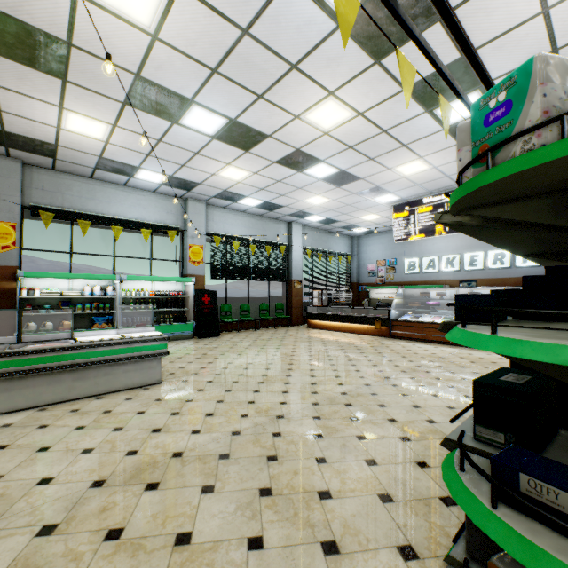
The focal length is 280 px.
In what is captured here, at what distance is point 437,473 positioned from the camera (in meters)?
2.36

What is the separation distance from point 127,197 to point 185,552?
32.3 feet

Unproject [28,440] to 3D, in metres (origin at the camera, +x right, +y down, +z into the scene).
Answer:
(-2.61, 1.60, 2.90)

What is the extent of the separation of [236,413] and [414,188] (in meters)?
9.01

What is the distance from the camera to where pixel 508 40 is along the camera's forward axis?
155 inches

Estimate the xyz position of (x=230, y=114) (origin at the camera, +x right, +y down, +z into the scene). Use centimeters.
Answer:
(-105, -331, 553)

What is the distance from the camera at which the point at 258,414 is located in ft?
11.6

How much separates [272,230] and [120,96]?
8.45 meters

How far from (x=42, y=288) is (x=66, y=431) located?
6347mm

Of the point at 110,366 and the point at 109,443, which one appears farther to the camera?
the point at 110,366

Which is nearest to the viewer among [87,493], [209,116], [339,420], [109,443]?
[87,493]

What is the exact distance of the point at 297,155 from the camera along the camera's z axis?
7191mm

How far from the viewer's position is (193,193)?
9.80m

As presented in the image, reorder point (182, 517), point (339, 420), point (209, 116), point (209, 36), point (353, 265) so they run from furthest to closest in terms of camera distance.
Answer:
1. point (353, 265)
2. point (209, 116)
3. point (209, 36)
4. point (339, 420)
5. point (182, 517)

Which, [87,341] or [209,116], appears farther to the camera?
[209,116]

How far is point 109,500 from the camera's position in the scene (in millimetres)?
2059

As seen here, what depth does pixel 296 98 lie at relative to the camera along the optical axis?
200 inches

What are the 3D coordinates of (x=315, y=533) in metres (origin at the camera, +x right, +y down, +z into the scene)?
(0.20, 1.55, 1.77)

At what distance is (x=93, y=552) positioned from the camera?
164 cm

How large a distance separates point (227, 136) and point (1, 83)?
3800 mm

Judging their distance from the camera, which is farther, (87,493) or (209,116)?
(209,116)

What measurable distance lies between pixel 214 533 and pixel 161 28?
5452 millimetres

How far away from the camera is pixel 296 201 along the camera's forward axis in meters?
10.8
